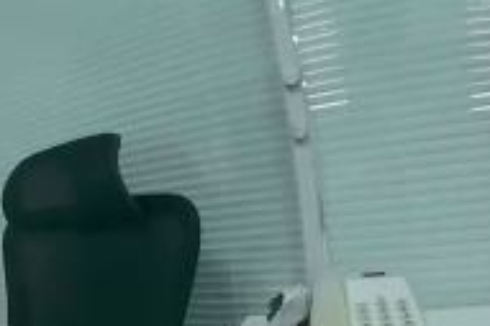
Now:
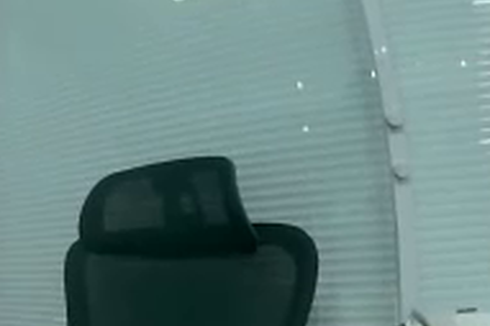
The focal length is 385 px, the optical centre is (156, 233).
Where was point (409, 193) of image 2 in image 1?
[309, 154]
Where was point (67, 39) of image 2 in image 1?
[2, 29]
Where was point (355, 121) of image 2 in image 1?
[258, 83]
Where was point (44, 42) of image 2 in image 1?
out of view
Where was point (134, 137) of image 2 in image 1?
[62, 118]
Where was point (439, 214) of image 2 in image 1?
[348, 176]
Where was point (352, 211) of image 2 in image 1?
[259, 178]
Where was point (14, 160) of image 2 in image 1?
out of view
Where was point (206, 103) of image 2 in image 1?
[121, 81]
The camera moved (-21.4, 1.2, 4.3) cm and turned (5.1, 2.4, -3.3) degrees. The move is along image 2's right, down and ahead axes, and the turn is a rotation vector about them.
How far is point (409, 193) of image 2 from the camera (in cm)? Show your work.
In image 1: (309, 154)
Lens distortion: too large to triangulate
Depth by eye ≈ 65.4 cm
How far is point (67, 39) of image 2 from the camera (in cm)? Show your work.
In image 1: (2, 29)
Lens distortion: too large to triangulate
Depth by eye ≈ 101.1 cm
